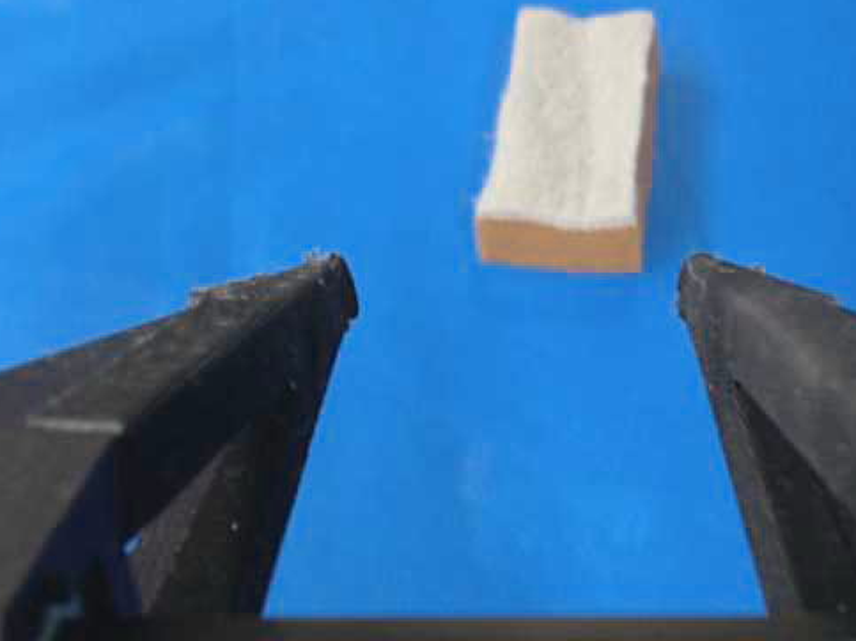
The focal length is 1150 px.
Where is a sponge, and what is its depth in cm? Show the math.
Pixel: (560, 206)
Opposite edges: (497, 132), (650, 144)
Apparent size = √((650 - 497)² + (144 - 132)²) = 153 px
Real size ≈ 5.5 cm
Distance = focal length × real size / apparent size = 1150 × 5.5 / 153 = 41.3 cm
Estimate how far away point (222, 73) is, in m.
0.482
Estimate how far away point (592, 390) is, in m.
0.374
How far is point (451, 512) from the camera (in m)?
0.352
